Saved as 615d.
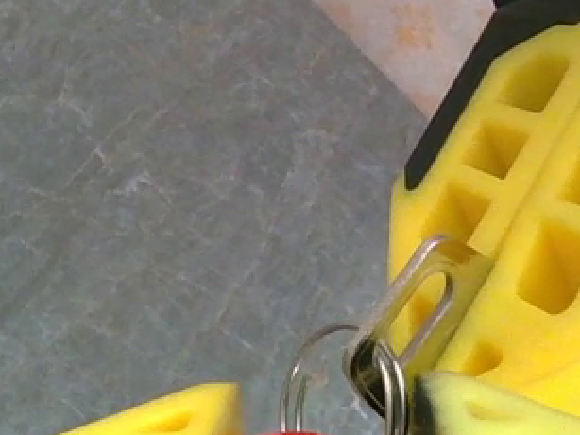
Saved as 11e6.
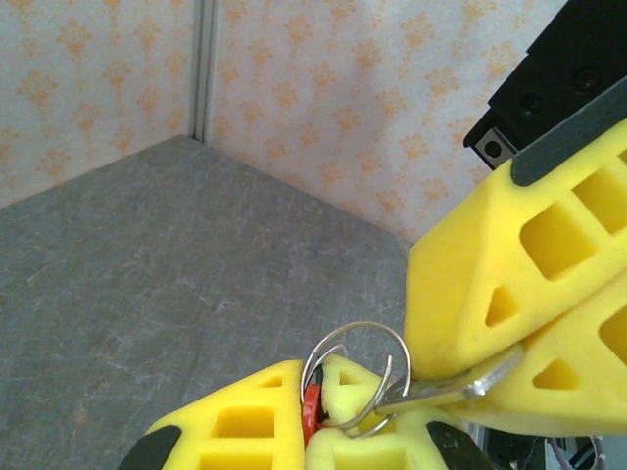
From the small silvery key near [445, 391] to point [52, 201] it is 706 millimeters.
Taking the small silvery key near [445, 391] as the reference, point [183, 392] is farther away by 368 millimeters.
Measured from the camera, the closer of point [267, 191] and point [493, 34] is point [493, 34].
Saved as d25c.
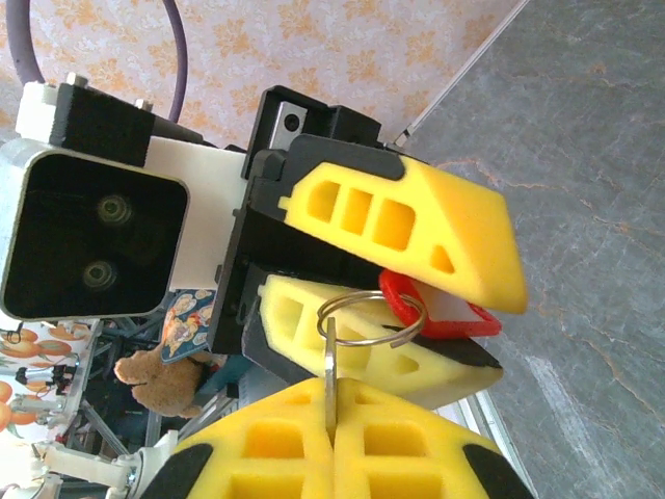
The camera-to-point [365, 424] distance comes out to 71 millimeters.
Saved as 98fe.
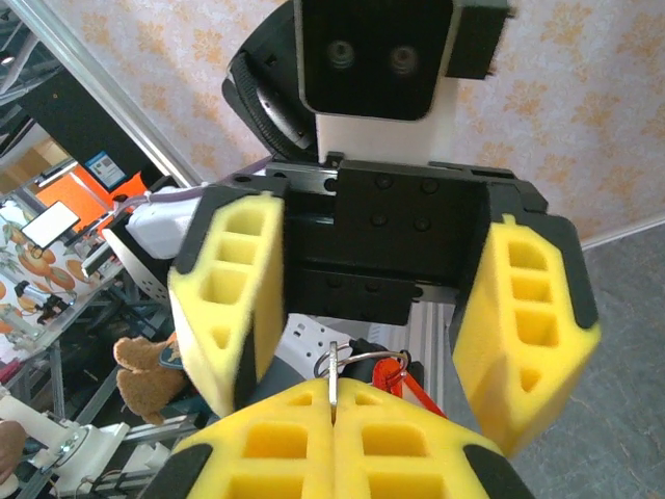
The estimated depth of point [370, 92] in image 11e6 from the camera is 717 millimeters.
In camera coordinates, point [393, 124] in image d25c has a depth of 717 millimeters.
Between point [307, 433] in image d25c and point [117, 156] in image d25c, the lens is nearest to point [307, 433] in image d25c.
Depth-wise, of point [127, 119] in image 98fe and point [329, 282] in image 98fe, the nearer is point [329, 282] in image 98fe.
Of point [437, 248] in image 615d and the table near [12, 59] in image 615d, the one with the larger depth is the table near [12, 59] in image 615d.
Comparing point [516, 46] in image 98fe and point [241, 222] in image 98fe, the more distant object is point [516, 46] in image 98fe.
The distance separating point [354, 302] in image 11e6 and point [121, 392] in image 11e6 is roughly 337 millimeters.
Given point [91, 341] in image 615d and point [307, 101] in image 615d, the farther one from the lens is point [307, 101] in image 615d.
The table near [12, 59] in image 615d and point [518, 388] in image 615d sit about 452 millimeters from each other.
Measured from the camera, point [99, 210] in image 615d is 441 millimeters away.
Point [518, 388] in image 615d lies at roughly 91 millimeters from the camera.
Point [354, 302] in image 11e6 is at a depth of 599 millimeters.
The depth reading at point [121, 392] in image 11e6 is 411 millimeters.
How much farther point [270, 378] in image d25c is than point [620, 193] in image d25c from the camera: 389 millimeters.
